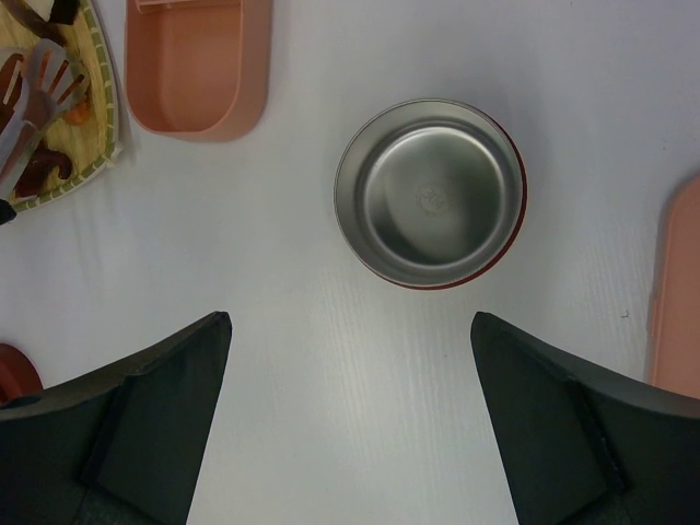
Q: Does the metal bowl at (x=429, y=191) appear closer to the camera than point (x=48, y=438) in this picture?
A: nope
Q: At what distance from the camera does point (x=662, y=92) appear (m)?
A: 0.255 m
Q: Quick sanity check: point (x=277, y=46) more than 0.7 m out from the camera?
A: nope
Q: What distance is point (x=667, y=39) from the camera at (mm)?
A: 253 mm
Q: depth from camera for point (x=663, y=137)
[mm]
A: 257 mm
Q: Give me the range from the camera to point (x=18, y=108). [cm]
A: 32.6 cm
